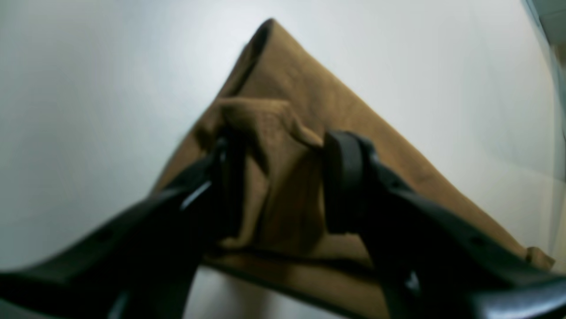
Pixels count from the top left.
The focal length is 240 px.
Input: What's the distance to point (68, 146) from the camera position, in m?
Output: 0.089 metres.
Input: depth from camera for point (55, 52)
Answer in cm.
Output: 8.9 centimetres.
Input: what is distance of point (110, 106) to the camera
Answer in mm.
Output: 97 millimetres.
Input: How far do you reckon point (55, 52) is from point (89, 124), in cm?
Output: 2.9 centimetres.
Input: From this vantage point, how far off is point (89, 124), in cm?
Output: 9.3 centimetres.
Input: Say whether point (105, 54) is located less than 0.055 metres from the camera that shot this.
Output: No.
